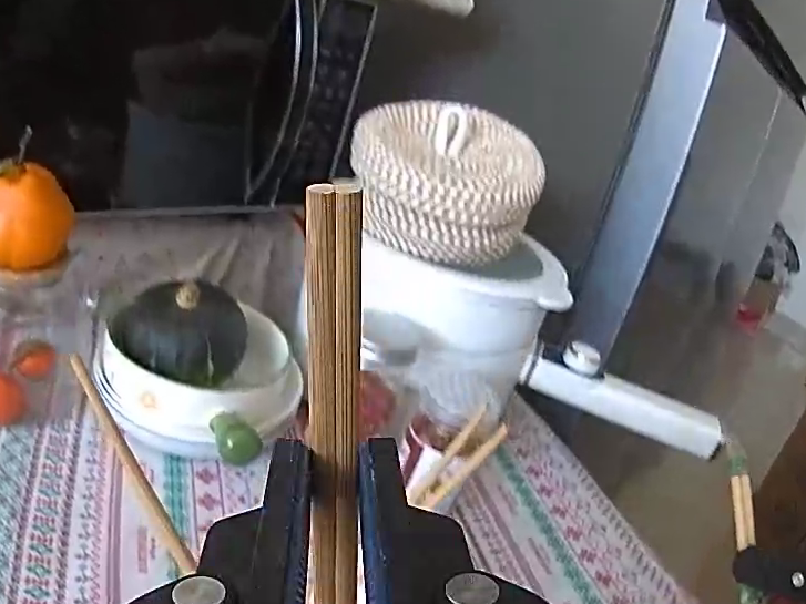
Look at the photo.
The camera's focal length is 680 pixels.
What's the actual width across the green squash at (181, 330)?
100mm.
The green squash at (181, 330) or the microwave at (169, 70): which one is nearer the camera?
The green squash.
